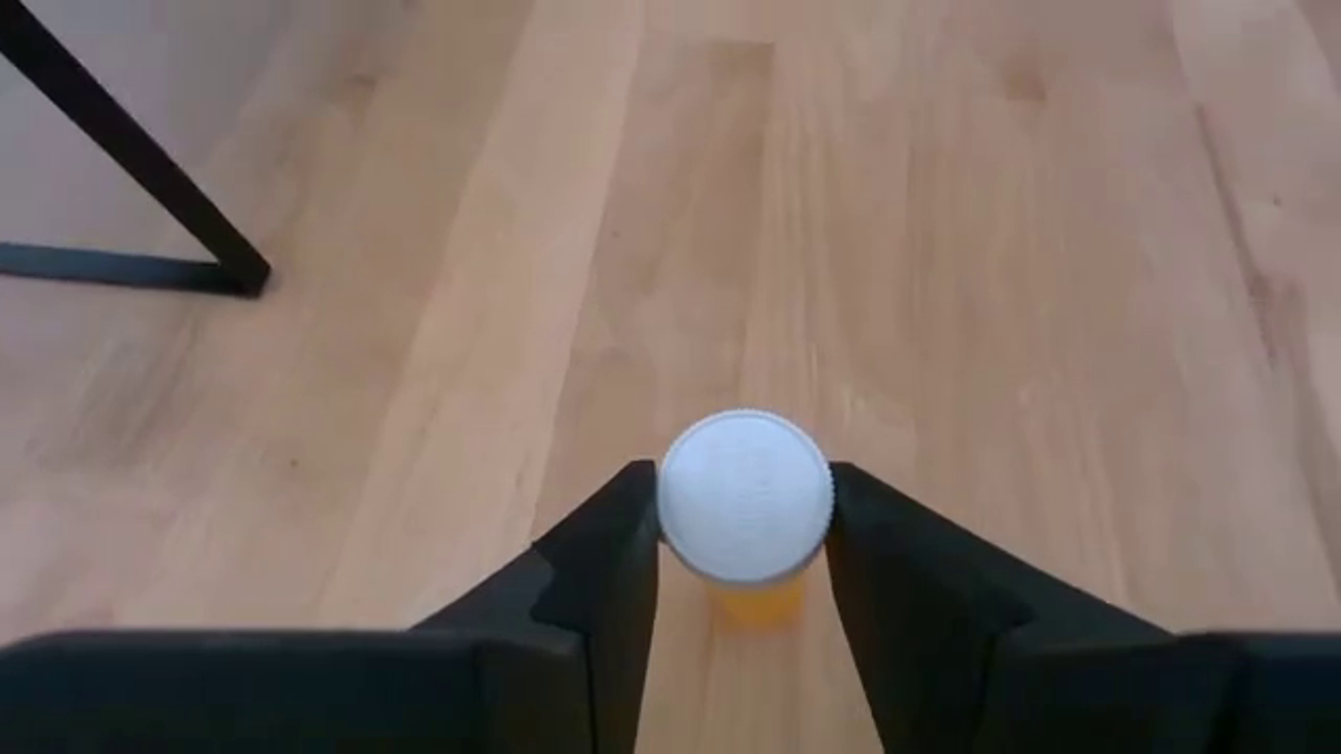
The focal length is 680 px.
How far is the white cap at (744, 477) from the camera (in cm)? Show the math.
Real size ≈ 2.6 cm
Endpoints: (744, 409), (744, 585)
Size in pixels = 585 - 409 = 176 px
Distance from the camera = focal length · real size / size in pixels = 680 · 2.6 / 176 = 10.0 cm
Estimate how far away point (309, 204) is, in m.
0.22
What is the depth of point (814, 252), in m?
0.20
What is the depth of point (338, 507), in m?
0.17
